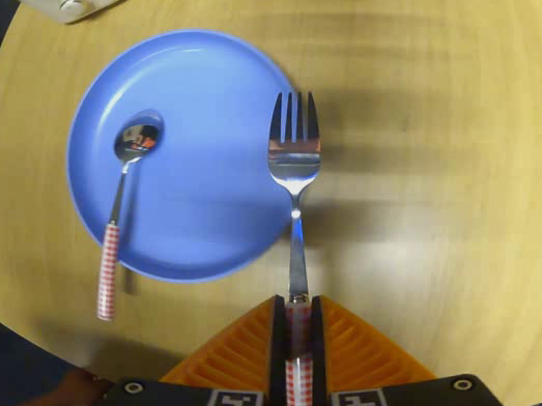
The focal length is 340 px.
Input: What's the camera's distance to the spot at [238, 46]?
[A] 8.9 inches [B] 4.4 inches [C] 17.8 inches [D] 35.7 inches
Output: [A] 8.9 inches
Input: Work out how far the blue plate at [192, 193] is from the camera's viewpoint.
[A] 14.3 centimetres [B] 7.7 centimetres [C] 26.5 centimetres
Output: [C] 26.5 centimetres
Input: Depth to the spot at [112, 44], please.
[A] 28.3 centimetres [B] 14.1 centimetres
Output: [A] 28.3 centimetres
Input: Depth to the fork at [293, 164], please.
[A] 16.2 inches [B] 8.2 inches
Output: [B] 8.2 inches
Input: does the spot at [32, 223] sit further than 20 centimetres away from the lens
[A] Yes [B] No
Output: [A] Yes
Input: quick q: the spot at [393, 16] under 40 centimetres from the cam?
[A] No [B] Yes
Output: [B] Yes
